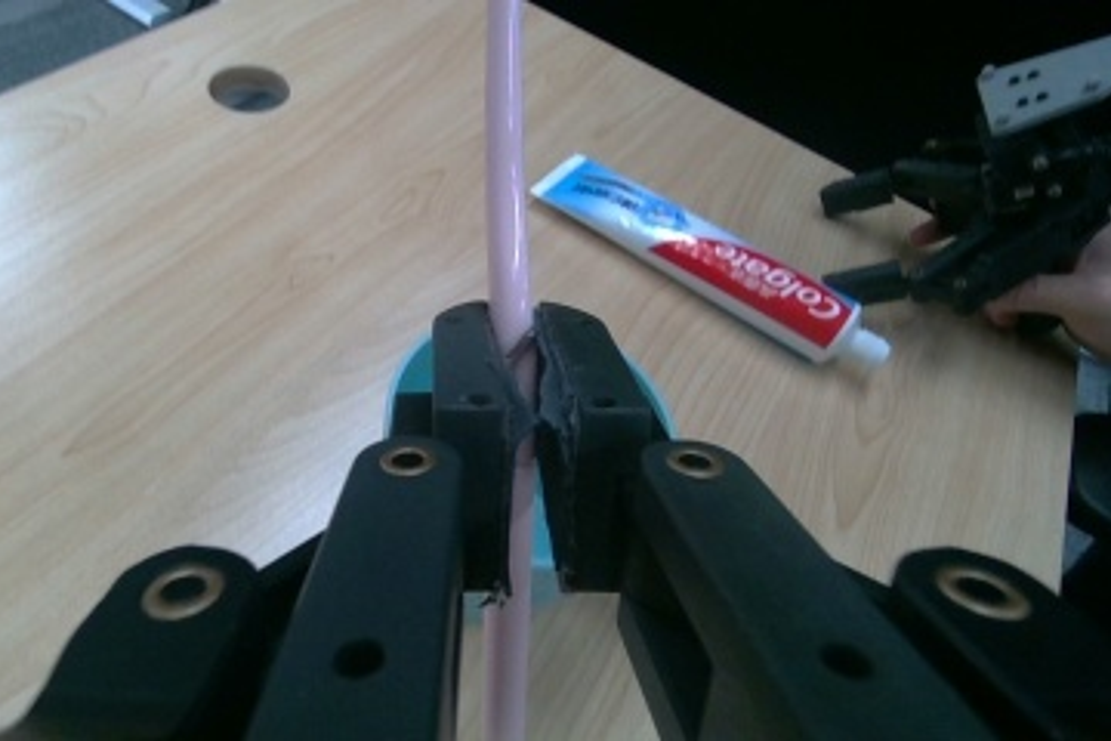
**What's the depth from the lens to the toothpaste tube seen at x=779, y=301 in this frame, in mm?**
355 millimeters

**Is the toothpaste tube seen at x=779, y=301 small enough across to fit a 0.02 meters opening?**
nope

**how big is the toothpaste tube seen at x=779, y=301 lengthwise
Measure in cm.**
20.9 centimeters

